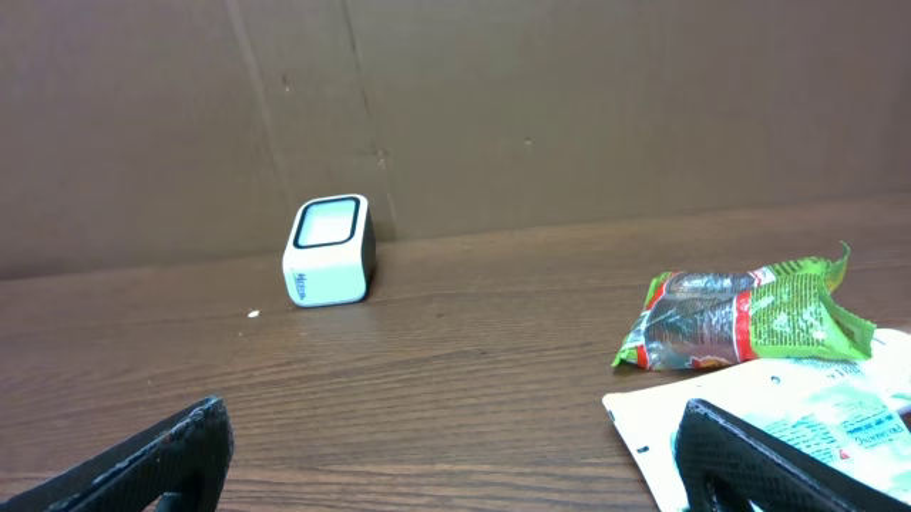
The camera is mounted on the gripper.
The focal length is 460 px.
Along the gripper's forward direction, how far do the fingertips have left to the white barcode scanner?
15.2 in

Along the gripper's forward direction, how far do the fingertips have left to the green packet at [719, 319]?
7.9 in

Should the TCP slide left or right to align with the green packet at [719, 319]?
right

How far left or right of the fingertips is the white barcode scanner?
5.3 in to the left

